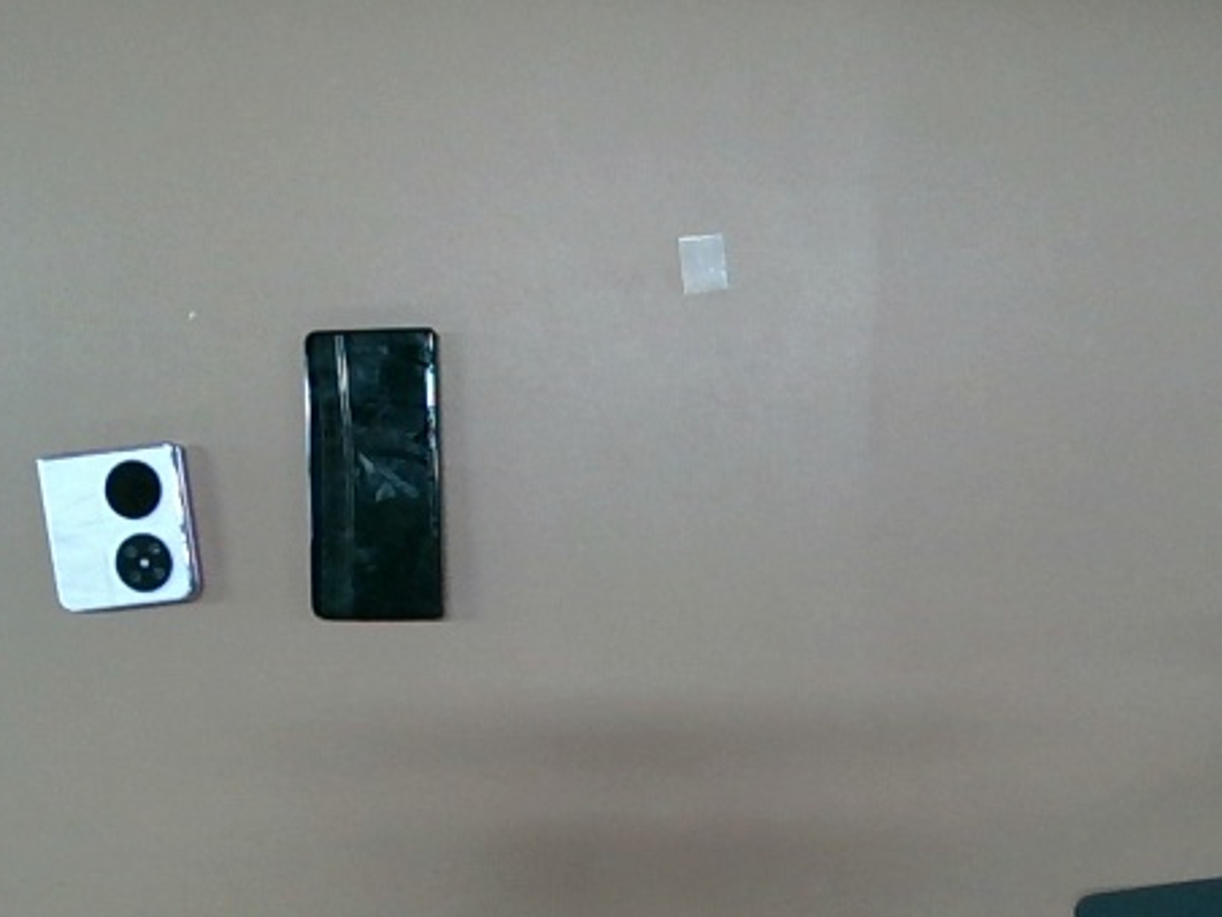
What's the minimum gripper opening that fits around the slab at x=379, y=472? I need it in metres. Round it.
0.07 m.
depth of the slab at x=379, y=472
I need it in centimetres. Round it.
57 cm.
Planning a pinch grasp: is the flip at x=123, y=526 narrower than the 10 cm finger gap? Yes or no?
Yes.
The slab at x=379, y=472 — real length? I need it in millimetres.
156 mm.
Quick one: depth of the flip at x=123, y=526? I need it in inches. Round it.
22 in.
